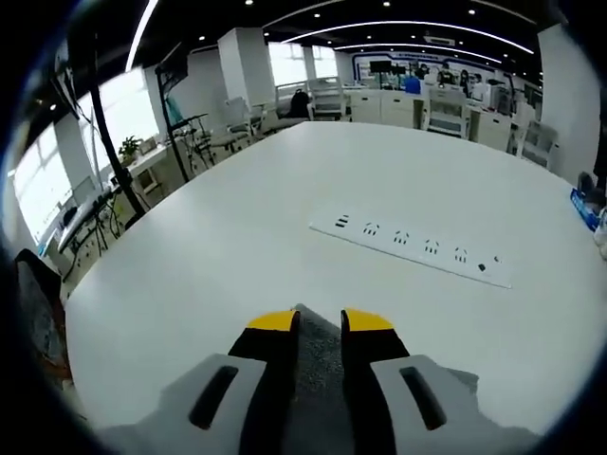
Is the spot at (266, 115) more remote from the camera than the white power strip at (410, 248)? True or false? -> true
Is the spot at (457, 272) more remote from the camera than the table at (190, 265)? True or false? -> false
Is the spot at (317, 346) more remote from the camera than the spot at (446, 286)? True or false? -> false
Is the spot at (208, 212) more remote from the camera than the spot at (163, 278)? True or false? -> true
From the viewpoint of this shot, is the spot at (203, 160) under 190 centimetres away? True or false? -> false
